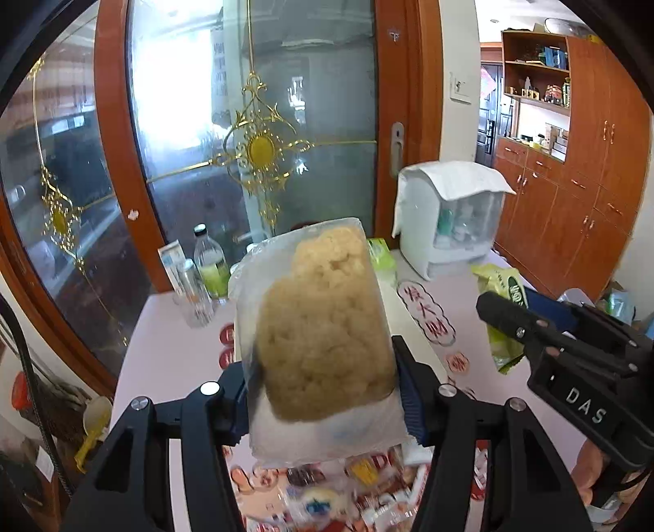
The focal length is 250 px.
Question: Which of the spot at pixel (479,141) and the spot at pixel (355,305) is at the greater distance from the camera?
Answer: The spot at pixel (479,141)

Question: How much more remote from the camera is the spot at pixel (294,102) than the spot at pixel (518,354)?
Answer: About 358 mm

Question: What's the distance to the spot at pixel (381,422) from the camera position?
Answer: About 84 mm

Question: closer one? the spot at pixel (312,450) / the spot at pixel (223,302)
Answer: The spot at pixel (312,450)

